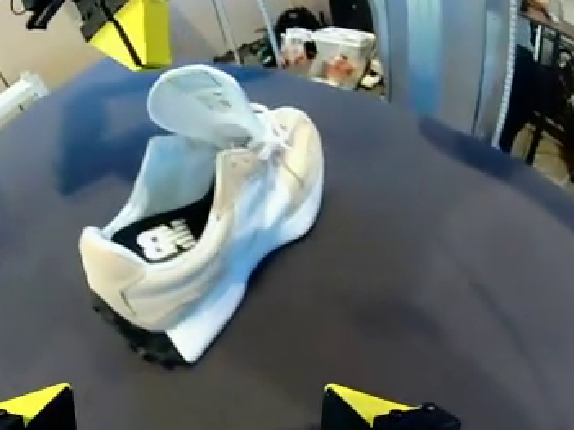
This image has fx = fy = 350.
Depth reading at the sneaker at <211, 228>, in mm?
224
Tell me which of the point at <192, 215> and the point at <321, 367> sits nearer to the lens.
point at <321, 367>
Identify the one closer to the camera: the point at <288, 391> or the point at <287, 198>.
point at <288, 391>
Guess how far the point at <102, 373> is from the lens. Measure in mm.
239
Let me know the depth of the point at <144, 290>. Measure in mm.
196
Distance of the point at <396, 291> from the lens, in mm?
276
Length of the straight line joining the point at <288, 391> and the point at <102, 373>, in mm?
158
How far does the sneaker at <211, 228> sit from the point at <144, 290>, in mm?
60
